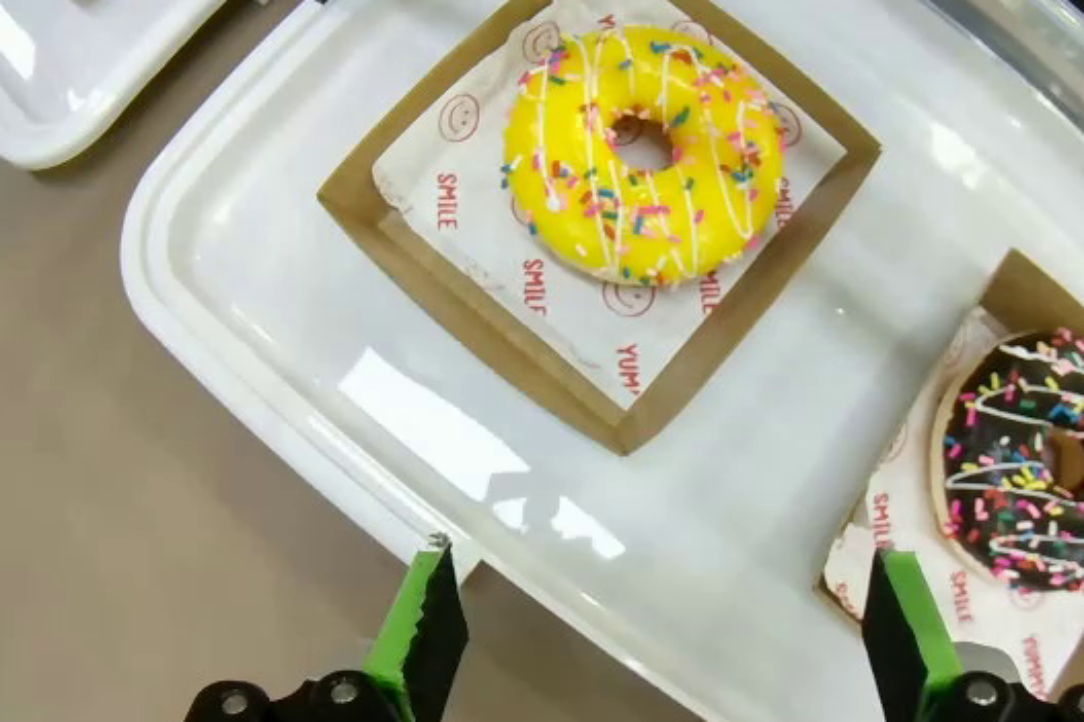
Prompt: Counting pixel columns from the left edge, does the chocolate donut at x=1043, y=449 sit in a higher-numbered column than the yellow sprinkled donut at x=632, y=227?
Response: yes

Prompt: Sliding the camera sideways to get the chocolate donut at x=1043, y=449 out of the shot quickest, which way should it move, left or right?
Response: left

